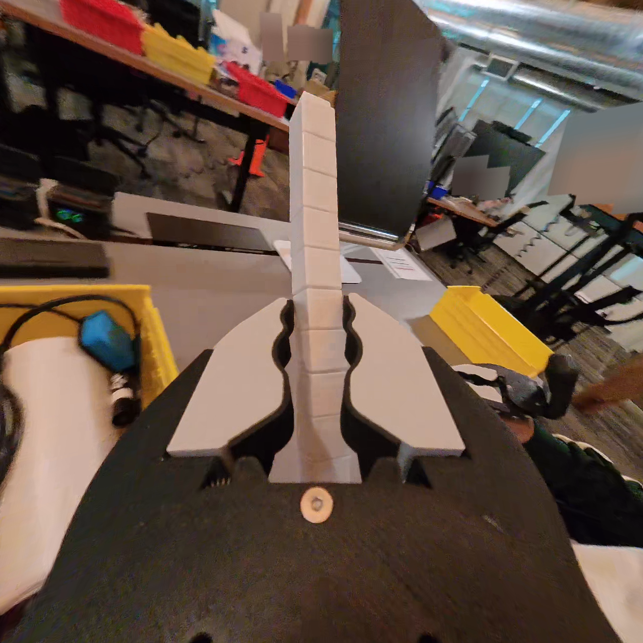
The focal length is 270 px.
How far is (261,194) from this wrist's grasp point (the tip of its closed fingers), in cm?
295.0

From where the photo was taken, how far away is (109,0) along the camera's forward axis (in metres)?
1.127

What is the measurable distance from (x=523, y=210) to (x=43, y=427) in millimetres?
4661

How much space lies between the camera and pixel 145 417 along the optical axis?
71mm

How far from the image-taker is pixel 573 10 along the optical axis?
341.6cm

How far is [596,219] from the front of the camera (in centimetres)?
154.7

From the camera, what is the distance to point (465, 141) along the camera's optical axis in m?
1.674

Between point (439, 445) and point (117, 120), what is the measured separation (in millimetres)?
3557

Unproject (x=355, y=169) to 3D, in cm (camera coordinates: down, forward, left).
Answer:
(-29.2, 51.7, -6.5)

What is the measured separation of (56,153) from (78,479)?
2147 mm

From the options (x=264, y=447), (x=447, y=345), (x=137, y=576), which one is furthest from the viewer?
(x=447, y=345)

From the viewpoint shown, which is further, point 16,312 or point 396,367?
point 16,312

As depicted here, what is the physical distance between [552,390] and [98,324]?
0.575 metres

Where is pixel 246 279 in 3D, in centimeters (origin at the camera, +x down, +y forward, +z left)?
(-8.6, 54.8, 15.1)

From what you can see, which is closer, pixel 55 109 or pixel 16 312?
pixel 16 312

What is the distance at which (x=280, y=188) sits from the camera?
307.4 centimetres

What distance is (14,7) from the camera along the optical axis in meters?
0.922

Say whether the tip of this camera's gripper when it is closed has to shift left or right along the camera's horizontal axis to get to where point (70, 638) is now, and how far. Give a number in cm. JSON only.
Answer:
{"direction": "left", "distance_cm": 3.3}

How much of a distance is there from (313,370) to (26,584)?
217 millimetres

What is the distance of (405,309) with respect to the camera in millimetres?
761

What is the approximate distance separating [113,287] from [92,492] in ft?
0.936

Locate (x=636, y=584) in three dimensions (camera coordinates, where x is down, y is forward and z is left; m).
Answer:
(0.321, 0.329, -0.384)

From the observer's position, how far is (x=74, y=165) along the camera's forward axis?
41.8 centimetres

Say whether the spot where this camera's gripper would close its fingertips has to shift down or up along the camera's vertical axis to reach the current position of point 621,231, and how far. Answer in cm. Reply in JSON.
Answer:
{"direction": "up", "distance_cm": 45.0}

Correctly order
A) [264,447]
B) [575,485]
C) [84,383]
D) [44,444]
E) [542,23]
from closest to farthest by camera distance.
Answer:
[264,447] → [44,444] → [84,383] → [575,485] → [542,23]

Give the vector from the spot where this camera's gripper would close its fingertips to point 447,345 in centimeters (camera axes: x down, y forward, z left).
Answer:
(7.4, 58.3, -34.2)

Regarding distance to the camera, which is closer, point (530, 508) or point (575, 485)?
point (530, 508)
